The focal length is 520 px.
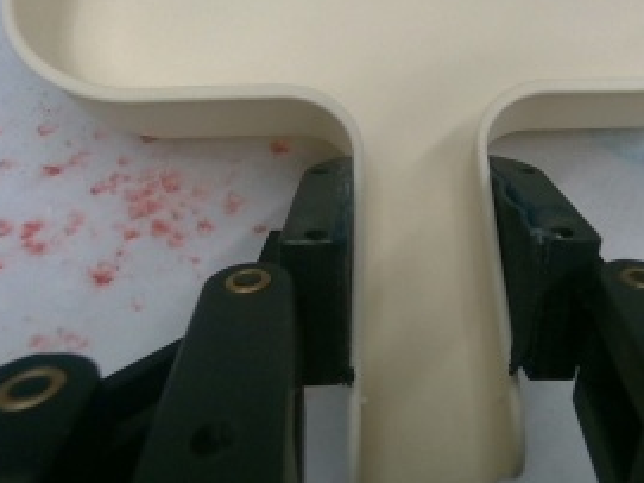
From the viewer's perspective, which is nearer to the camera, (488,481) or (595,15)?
(488,481)

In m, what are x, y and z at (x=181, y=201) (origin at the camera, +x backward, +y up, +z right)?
(-0.130, 0.010, -0.033)

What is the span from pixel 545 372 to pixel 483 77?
0.242ft

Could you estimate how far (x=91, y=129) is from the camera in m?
0.138

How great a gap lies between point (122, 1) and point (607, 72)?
0.396ft

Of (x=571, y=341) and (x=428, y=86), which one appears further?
(x=428, y=86)

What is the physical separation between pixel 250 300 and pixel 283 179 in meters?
0.066

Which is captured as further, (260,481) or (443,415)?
(443,415)

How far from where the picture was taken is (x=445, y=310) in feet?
0.322

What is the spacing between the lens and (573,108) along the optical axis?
98mm

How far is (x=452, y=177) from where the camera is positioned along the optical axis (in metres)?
0.108

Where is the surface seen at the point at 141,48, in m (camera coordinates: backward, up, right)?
(-0.131, 0.047, -0.043)

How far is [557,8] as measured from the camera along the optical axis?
123 millimetres

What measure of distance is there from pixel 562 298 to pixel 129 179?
4.13 inches

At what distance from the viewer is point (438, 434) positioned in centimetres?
9.1

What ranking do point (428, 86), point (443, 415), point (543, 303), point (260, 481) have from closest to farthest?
point (260, 481) → point (543, 303) → point (443, 415) → point (428, 86)

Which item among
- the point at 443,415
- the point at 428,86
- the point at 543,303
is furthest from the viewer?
the point at 428,86

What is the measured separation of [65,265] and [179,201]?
3.0 centimetres

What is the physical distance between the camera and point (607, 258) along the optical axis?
114 millimetres

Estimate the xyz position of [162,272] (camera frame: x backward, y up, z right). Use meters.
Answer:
(-0.126, -0.007, -0.036)

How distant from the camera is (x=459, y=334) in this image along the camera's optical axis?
3.78 inches

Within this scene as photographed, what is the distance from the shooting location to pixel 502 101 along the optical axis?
0.310 feet
